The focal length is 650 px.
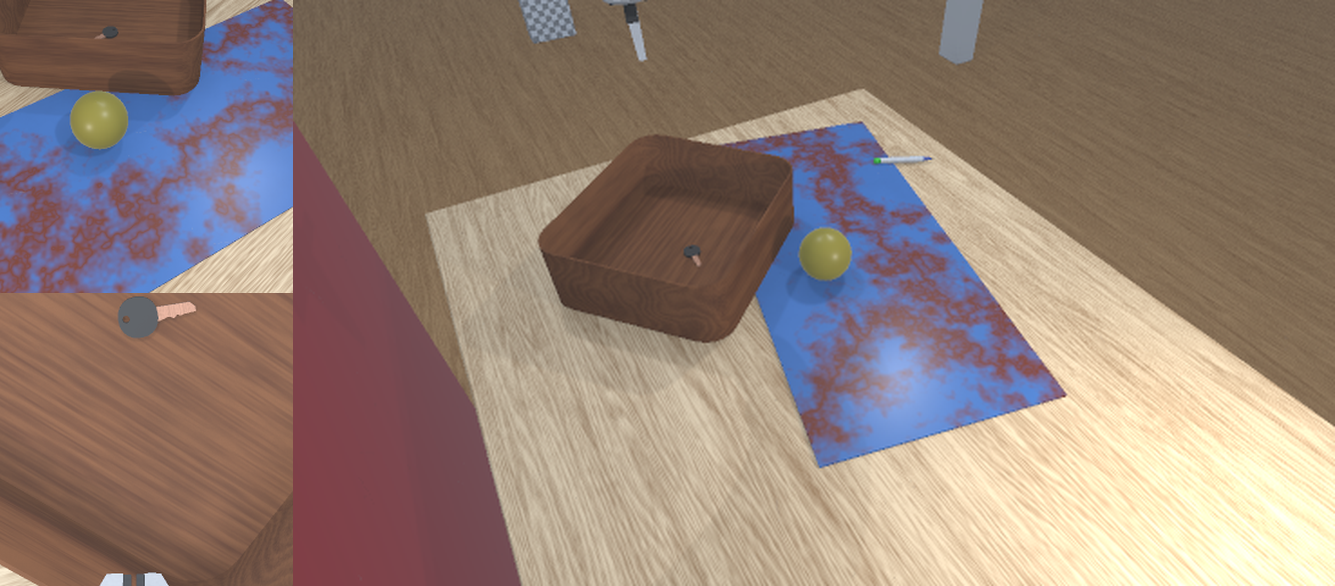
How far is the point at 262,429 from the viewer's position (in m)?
0.389

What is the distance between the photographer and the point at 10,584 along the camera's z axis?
42.6 cm

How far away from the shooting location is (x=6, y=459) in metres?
0.394

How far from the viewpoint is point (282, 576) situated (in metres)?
0.352

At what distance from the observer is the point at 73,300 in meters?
0.366

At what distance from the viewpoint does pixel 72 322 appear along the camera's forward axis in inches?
14.54

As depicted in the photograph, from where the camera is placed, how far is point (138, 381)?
38.0 centimetres
